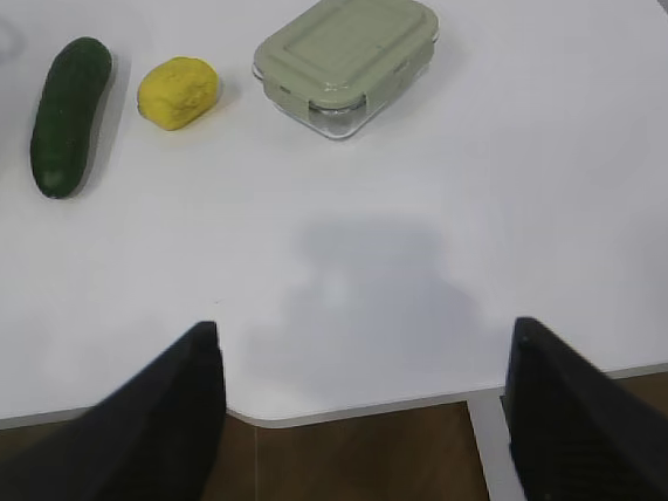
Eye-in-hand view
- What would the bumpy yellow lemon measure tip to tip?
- ~6.6 cm
